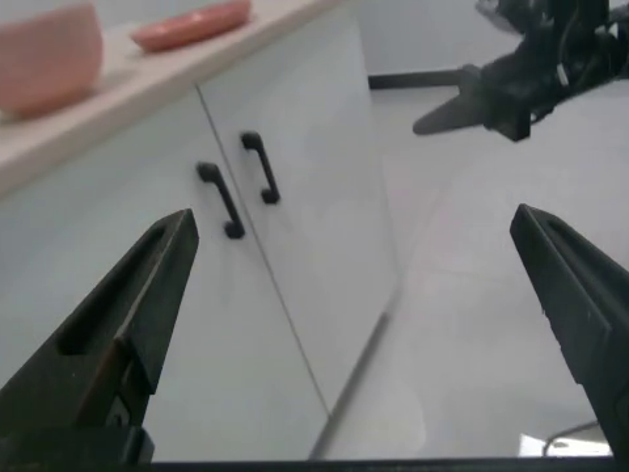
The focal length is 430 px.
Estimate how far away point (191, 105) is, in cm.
45.5
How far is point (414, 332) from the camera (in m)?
1.12
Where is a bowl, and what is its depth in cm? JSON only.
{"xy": [21, 66], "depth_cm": 35.5}
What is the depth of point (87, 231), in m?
0.37
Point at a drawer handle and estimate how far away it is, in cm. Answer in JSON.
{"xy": [209, 169], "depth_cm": 47.3}
